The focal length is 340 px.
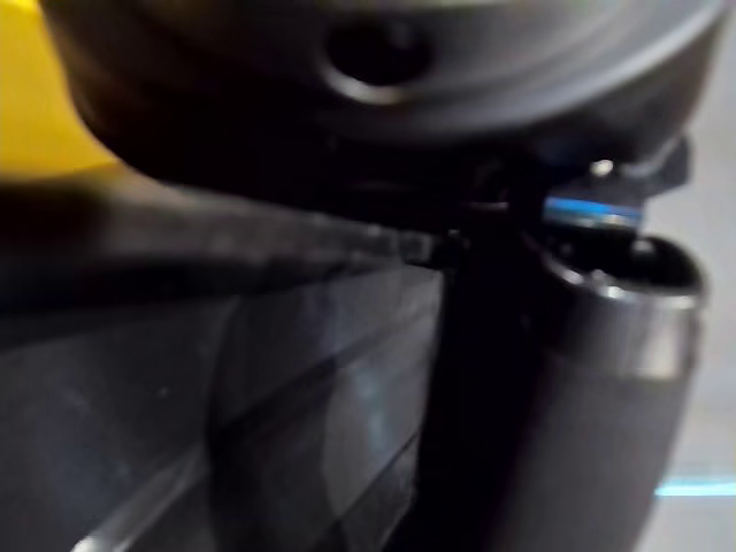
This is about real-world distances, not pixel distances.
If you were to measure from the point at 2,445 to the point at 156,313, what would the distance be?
0.030 meters

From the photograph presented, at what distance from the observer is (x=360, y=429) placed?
0.066 m

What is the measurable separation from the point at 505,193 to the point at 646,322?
2.7 cm

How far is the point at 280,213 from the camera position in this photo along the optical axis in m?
0.060

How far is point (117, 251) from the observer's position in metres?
0.062

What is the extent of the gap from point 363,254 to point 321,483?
0.141ft

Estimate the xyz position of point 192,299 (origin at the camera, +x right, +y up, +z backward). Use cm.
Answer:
(-2.8, -0.1, -5.0)

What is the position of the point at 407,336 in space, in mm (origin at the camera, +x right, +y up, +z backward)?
(5, -9, -71)

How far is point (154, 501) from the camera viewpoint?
6.1 cm

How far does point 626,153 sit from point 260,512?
0.078 m

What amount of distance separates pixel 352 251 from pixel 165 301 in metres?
0.032

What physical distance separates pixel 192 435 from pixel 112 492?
0.93 inches

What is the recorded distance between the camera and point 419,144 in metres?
0.043

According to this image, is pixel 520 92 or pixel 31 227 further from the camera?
pixel 31 227

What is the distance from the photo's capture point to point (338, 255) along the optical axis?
0.064 meters

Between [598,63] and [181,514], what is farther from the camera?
[181,514]

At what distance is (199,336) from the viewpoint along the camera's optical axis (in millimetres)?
49

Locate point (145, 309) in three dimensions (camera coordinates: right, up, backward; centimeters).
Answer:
(-4.3, -0.3, -6.2)

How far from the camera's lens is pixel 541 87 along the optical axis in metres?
0.037

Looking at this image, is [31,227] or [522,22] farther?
[31,227]

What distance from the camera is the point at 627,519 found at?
56mm
